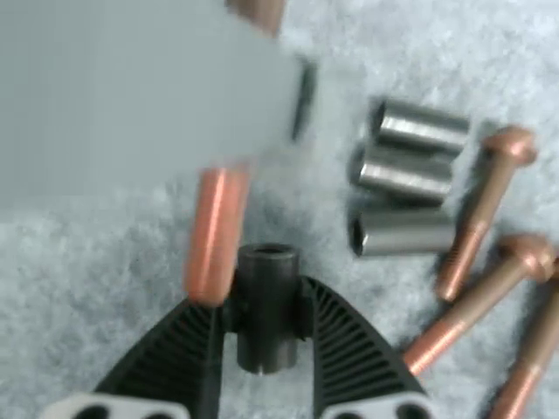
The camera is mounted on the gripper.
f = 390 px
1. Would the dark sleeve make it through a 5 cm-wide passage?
yes
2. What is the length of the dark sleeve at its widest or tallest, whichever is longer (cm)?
It comes to about 3.7 cm.
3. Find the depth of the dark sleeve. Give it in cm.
Looks like 11.2 cm.
